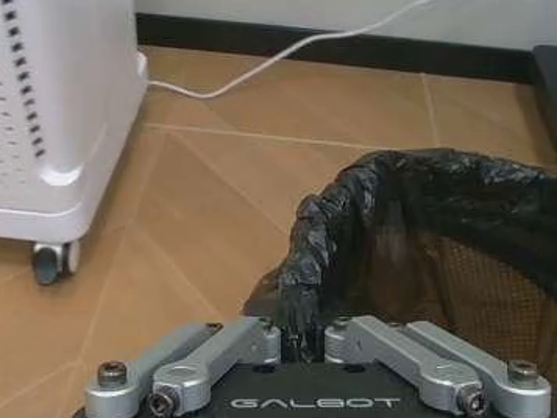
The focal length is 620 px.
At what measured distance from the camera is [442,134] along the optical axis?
0.937 meters

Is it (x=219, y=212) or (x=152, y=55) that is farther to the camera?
(x=152, y=55)

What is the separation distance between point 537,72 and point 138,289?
682 mm

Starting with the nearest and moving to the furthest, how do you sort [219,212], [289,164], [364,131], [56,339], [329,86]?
[56,339] → [219,212] → [289,164] → [364,131] → [329,86]

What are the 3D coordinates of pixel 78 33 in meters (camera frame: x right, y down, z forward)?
(-0.185, -0.163, 0.555)

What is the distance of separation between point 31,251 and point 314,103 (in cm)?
50.5

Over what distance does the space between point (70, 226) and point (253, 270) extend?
0.209 meters

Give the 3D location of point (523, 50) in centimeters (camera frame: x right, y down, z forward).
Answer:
(41.3, -26.7, 102.6)

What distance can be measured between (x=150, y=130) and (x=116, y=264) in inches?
10.27

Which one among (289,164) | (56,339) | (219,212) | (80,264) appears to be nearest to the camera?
(56,339)

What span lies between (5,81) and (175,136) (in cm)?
38.5

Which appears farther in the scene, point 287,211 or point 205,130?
point 205,130

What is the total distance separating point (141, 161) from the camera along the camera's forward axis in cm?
83.7

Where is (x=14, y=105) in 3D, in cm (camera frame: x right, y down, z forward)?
(-22.9, -9.0, 52.4)

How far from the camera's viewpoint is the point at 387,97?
100.3 centimetres

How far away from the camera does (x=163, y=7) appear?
3.370 feet

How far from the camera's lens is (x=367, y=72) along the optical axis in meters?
1.057

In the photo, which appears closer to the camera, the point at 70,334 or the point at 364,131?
the point at 70,334

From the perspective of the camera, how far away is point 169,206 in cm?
77.7

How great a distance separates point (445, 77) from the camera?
106.2cm

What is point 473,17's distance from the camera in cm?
99.6

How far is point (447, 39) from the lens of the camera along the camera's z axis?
102.8 cm

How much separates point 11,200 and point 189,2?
0.550 m
